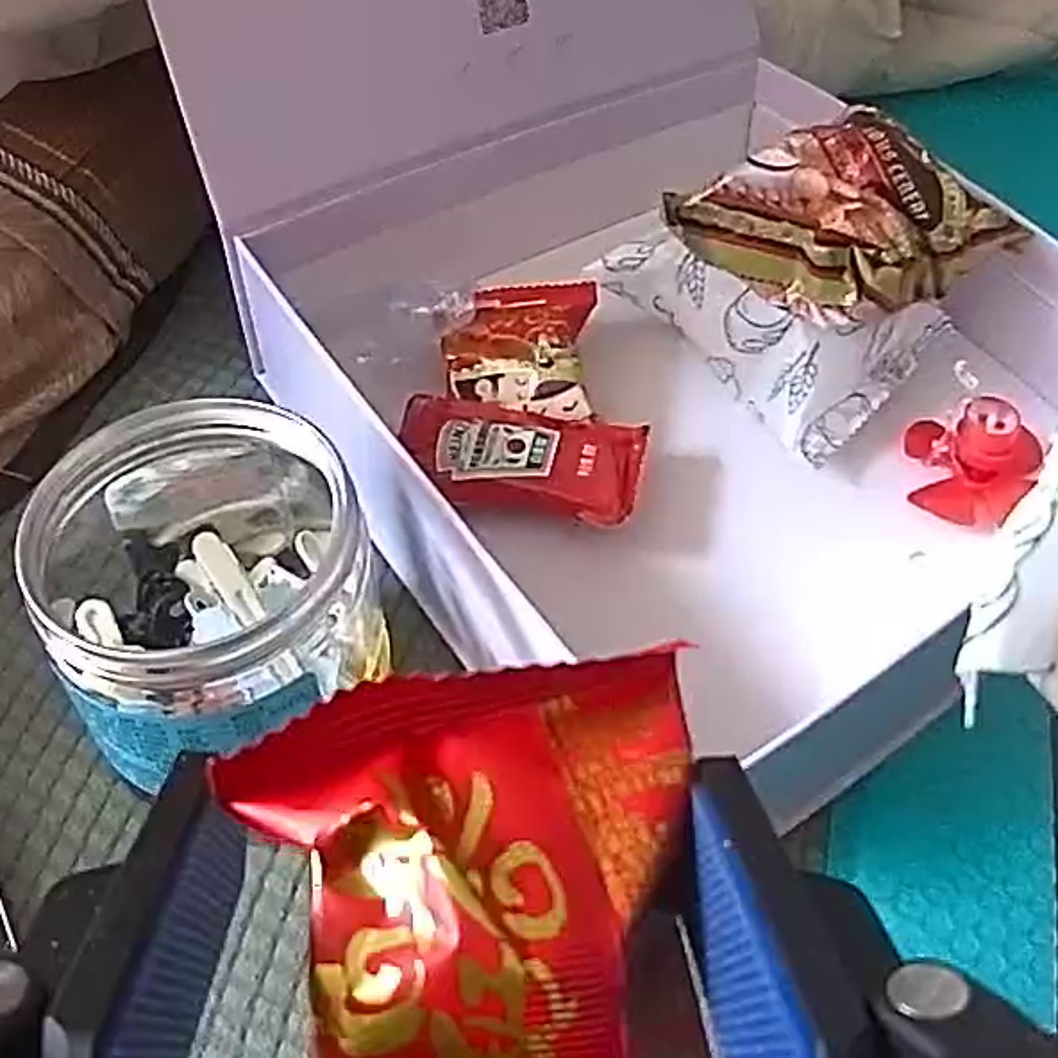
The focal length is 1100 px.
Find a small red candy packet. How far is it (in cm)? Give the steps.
Position in the image: (524, 349)
Opposite edges: (440, 346), (579, 350)
Apparent span = √((579 - 440)² + (350 - 346)²) = 139 px
Actual span ≈ 4.3 cm
Distance = focal length · actual span / apparent span = 1100 · 4.3 / 139 = 34.0 cm
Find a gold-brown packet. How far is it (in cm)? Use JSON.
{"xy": [837, 215], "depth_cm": 28.6}
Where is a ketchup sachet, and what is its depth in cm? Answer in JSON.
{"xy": [524, 456], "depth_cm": 31.3}
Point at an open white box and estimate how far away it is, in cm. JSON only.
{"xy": [855, 715], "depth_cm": 22.7}
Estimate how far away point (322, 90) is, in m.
0.327
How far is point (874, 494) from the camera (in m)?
0.320
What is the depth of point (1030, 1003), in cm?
22.0
